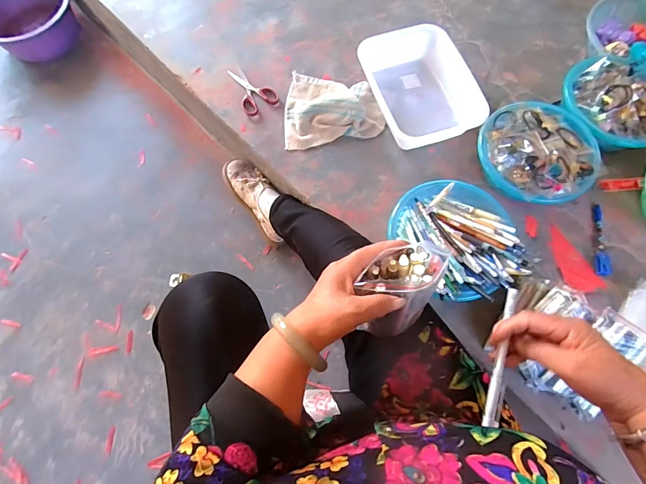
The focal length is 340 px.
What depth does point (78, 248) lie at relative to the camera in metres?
0.858

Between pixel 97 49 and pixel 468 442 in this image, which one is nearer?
pixel 468 442

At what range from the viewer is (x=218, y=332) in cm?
39.4

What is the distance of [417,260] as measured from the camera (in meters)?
0.340

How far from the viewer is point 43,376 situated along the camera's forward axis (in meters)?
0.773

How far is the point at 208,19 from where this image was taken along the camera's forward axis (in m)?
0.904

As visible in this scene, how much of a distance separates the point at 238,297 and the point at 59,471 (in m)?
0.686

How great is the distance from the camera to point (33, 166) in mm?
937

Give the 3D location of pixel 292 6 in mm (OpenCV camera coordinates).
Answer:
(-81, -622, 901)

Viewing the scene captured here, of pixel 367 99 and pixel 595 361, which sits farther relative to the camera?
pixel 367 99

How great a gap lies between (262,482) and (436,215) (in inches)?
20.64

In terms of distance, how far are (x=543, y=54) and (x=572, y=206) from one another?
42.4 cm

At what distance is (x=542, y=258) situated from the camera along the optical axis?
26.84 inches

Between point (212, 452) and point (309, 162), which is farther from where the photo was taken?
point (309, 162)

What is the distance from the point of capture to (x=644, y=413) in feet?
0.968

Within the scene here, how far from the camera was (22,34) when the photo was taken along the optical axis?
3.423 ft

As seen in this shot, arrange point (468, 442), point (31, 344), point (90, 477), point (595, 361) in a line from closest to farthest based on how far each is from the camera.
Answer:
point (468, 442)
point (595, 361)
point (90, 477)
point (31, 344)

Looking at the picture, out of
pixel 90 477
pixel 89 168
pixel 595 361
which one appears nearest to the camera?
pixel 595 361

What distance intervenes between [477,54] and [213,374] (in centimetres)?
92.5

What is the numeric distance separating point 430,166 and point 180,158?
664 millimetres

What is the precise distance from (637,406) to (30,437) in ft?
3.423

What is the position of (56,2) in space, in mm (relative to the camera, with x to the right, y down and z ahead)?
(-839, -755, 1076)

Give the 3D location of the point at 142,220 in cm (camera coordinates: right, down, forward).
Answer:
(-46.2, -5.5, 87.4)
